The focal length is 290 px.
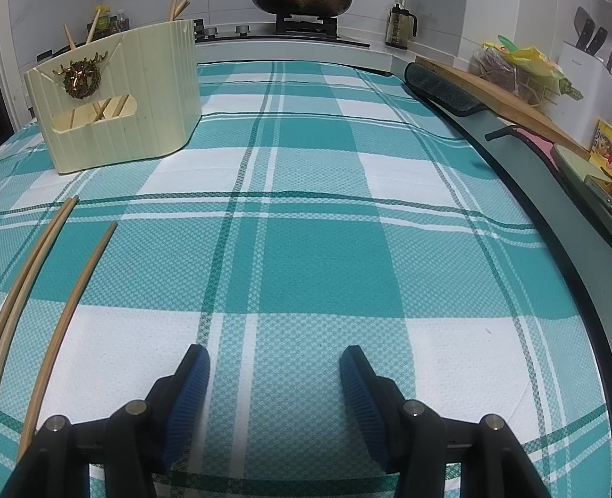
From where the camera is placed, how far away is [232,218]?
0.179m

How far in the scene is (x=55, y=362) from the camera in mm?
97

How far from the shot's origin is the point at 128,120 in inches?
7.87

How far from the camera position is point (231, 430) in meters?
0.095

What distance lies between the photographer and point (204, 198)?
193 mm

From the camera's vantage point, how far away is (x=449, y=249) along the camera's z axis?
17.8 centimetres

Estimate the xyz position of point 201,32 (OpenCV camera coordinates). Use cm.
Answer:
(-32.3, -75.0, 73.9)

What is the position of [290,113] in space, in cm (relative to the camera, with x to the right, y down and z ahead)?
(-1.4, -16.2, 32.0)

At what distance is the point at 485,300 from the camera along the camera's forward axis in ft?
0.494

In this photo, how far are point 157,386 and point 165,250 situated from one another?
0.316ft

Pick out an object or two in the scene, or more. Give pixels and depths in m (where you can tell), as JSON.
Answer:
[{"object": "single chopstick", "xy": [71, 307], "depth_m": 0.120}, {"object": "wooden board", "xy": [496, 94]}, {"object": "dark mat", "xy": [444, 90], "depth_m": 0.364}]

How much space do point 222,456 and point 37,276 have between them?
0.547 ft

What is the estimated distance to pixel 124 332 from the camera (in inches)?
4.61

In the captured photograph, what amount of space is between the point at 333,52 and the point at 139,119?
0.533m

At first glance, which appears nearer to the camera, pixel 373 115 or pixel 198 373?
pixel 198 373

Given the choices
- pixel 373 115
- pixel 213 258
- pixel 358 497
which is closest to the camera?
pixel 358 497

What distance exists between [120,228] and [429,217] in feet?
0.715

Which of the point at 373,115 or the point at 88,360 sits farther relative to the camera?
the point at 373,115
